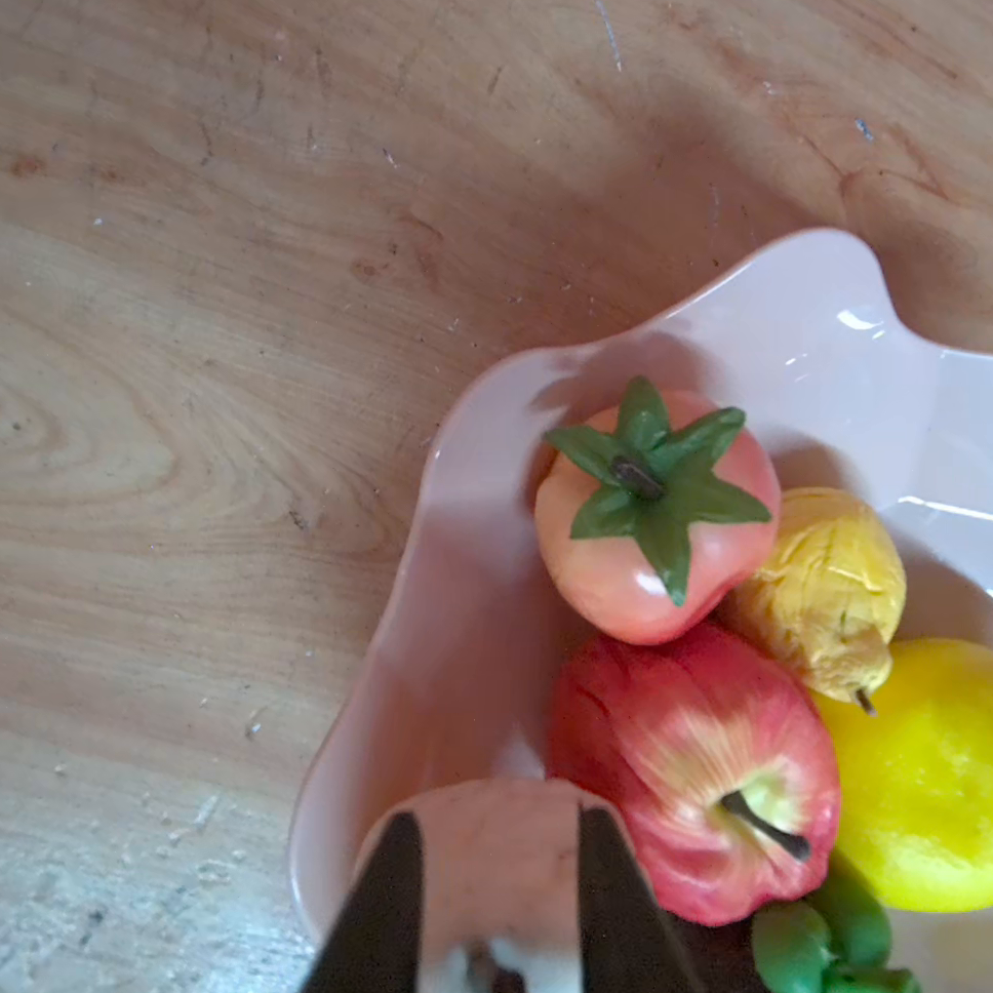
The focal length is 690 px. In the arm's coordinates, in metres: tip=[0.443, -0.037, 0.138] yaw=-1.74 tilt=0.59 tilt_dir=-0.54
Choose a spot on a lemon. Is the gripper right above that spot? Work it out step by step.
Lemon: pixel (966, 767)
Going straight down, the gripper lands at: (489, 845)
Offset right in the image: about 0.136 m
Offset up in the image: about -0.019 m, after correcting for the viewing angle (in raw pixels, the point is above the landing spot)
Image right, in the arm's axes = (cos(yaw), sin(yaw)) = (cos(-1.74), sin(-1.74)) = (-0.168, -0.986)
Image up, in the arm's axes = (-sin(yaw), cos(yaw)) = (0.986, -0.168)
Move = offset right * image right + offset up * image up = 0.136 * (-0.168, -0.986) + (-0.019) * (0.986, -0.168) = (-0.042, -0.131) m
Target = tip + move = (0.443, -0.037) + (-0.042, -0.131) = (0.401, -0.168) m
Distance to move = sqrt((-0.042)^2 + (-0.131)^2) = 0.138 m
Lined up (within 0.02 m)? 0.138 >= 0.02, so no
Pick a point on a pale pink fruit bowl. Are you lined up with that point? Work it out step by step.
Pale pink fruit bowl: pixel (981, 446)
Going straight down, the gripper lands at: (489, 845)
Offset right in the image: about 0.166 m
Offset up in the image: about 0.059 m
Image right, in the arm's axes = (cos(yaw), sin(yaw)) = (cos(-1.74), sin(-1.74)) = (-0.168, -0.986)
Image up, in the arm's axes = (-sin(yaw), cos(yaw)) = (0.986, -0.168)
Move = offset right * image right + offset up * image up = 0.166 * (-0.168, -0.986) + 0.059 * (0.986, -0.168) = (0.030, -0.174) m
Target = tip + move = (0.443, -0.037) + (0.030, -0.174) = (0.473, -0.211) m
Distance to move = sqrt(0.030^2 + (-0.174)^2) = 0.177 m
Lined up (within 0.02 m)? 0.177 >= 0.02, so no
